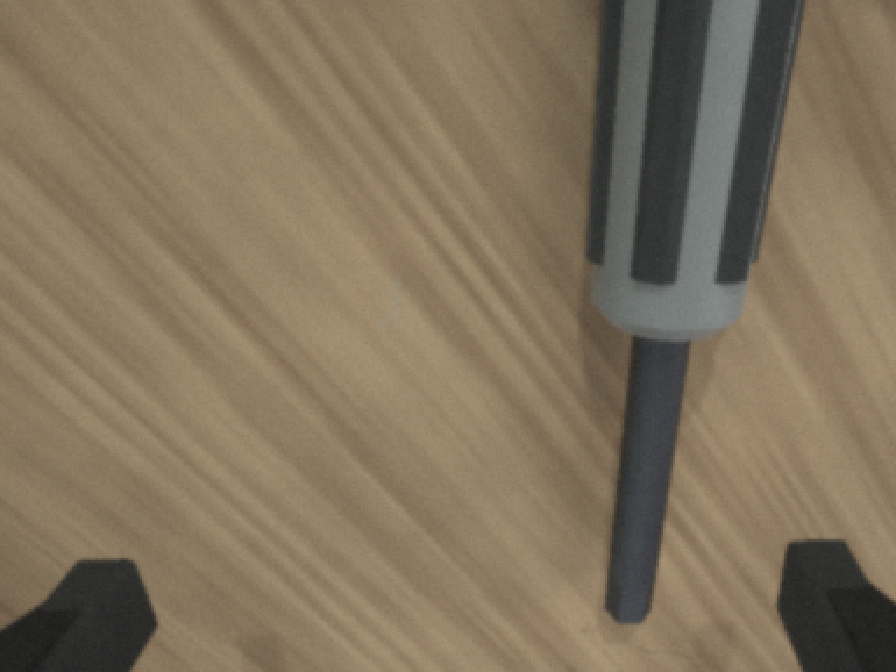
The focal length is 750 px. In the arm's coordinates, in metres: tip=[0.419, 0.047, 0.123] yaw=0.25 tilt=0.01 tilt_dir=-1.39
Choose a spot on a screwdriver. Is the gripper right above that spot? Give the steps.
Screwdriver: pixel (685, 149)
Spot straight below the gripper: (482, 439)
Gap right in the image ≈ 0.031 m
Gap up in the image ≈ 0.058 m
Image right, in the arm's axes = (cos(yaw), sin(yaw)) = (cos(0.25), sin(0.25)) = (0.969, 0.247)
Image up, in the arm's axes = (-sin(yaw), cos(yaw)) = (-0.247, 0.969)
Move = gap right × image right + gap up × image up = 0.031 × (0.969, 0.247) + 0.058 × (-0.247, 0.969) = (0.016, 0.064) m
Goal = tip + move = (0.419, 0.047) + (0.016, 0.064) = (0.435, 0.111) m
Distance to move = √(0.016² + 0.064²) = 0.066 m
Lined up (within 0.02 m)? 0.066 ≥ 0.02, so no
